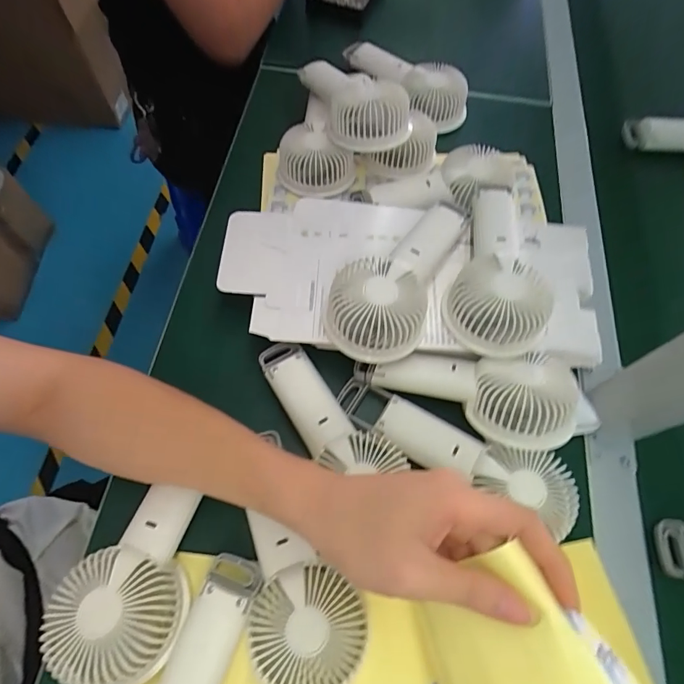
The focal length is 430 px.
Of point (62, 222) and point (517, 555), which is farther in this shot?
point (62, 222)

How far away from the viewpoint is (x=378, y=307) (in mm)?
344

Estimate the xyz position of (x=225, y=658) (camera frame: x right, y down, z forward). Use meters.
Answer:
(-0.078, 0.211, 0.290)

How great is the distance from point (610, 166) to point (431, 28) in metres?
0.43

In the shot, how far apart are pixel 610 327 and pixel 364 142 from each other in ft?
0.98

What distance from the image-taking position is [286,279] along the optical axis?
0.39 m

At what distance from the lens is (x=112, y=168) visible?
58.20 inches

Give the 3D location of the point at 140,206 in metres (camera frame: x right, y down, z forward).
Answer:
(-0.687, -0.462, 1.479)

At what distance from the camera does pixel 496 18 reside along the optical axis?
84.5cm

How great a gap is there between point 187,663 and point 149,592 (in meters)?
0.05

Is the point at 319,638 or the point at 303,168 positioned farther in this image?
the point at 303,168

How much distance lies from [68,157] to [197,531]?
1.59m

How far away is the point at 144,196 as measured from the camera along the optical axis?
4.789ft

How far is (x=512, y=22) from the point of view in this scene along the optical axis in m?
0.87

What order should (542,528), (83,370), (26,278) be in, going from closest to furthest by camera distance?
(542,528), (83,370), (26,278)

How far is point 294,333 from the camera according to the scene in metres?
0.37

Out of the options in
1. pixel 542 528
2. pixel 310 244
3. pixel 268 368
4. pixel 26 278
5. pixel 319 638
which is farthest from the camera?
pixel 26 278

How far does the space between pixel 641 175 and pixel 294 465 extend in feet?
1.96

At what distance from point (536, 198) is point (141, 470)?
0.49 metres

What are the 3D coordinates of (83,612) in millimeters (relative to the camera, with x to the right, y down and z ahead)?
(-167, 174, 280)

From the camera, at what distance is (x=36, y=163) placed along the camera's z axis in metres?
1.46

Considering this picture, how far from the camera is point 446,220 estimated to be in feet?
1.31

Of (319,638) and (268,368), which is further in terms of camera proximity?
(268,368)
